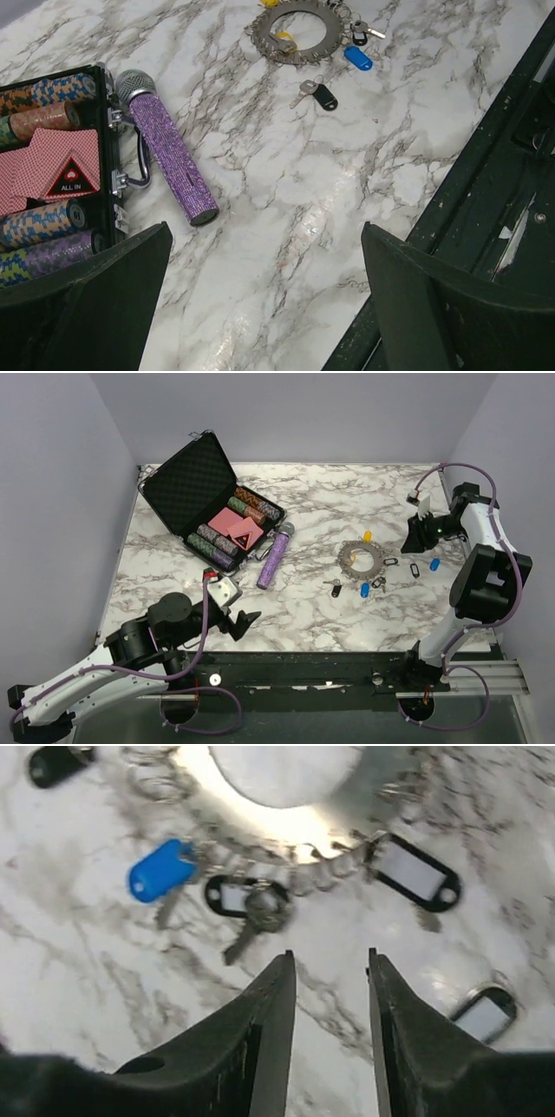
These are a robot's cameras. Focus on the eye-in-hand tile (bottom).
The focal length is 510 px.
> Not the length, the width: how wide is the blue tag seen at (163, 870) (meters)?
0.023 meters
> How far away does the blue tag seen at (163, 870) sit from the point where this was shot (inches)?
10.6 inches
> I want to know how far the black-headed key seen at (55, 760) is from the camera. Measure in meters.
0.278 meters
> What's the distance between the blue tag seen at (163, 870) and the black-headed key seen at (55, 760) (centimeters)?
8.8 centimeters
